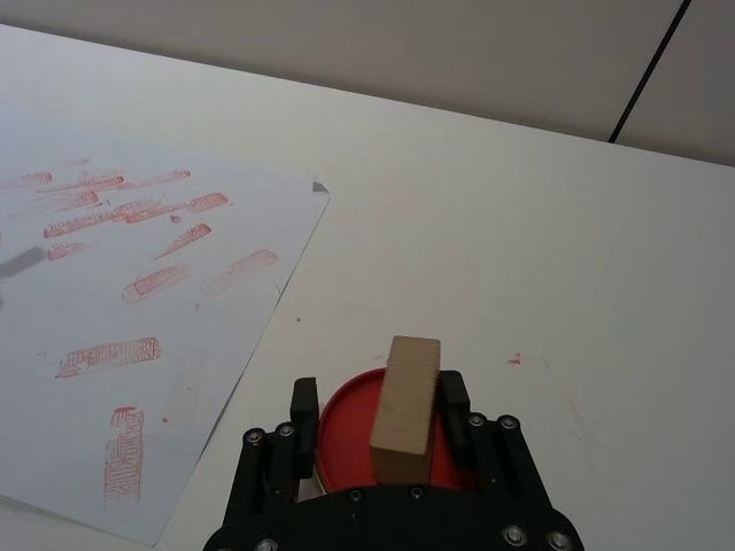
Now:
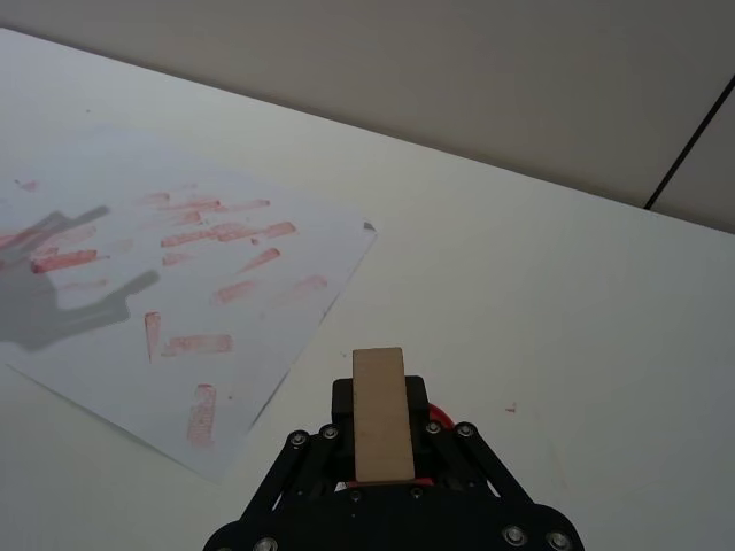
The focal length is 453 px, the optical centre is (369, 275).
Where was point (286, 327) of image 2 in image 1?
[231, 317]
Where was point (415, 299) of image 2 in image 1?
[389, 262]
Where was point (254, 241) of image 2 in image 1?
[175, 219]
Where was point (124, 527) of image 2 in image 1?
out of view
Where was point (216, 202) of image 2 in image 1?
[118, 178]
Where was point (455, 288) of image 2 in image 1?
[434, 245]
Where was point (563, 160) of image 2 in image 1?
[520, 102]
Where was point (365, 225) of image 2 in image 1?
[315, 186]
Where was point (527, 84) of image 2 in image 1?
[475, 15]
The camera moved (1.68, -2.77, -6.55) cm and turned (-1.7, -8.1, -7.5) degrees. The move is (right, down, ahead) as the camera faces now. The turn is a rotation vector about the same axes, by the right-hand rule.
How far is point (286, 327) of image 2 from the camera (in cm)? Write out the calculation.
In image 1: (231, 317)
Lens distortion: small
Corrected for the turn = (231, 317) rotated by (1.7, 8.1, 7.5) degrees = (295, 289)
Shift in y = 289 − 327 = -38 px
Pixels from centre = 289 − 275 = 14 px
Depth = (focal length × move down − pixels from centre × move ahead) ÷ shift = (453 × (-2.77) − 14 × (-6.55)) ÷ (-38) = (-1254.81 − (-91.7)) ÷ (-38) = -1163.11 ÷ (-38) = 30.6 cm
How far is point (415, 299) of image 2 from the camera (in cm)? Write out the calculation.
In image 1: (389, 262)
Lens distortion: small
Corrected for the turn = (389, 262) rotated by (1.7, 8.1, 7.5) degrees = (456, 255)
Shift in y = 255 − 299 = -44 px
Pixels from centre = 255 − 275 = -20 px
Depth = (focal length × move down − pixels from centre × move ahead) ÷ shift = (453 × (-2.77) − (-20) × (-6.55)) ÷ (-44) = (-1254.81 − 131) ÷ (-44) = -1385.81 ÷ (-44) = 31.5 cm
